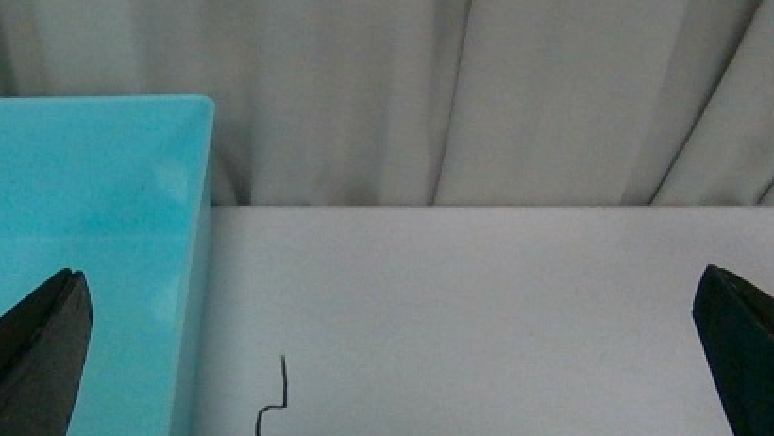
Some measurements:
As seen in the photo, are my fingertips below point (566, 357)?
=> no
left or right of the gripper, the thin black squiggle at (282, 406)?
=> left
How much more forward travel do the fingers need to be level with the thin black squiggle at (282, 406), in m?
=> 0.185 m
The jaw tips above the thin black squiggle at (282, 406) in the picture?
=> yes
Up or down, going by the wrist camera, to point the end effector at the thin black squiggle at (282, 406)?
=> down
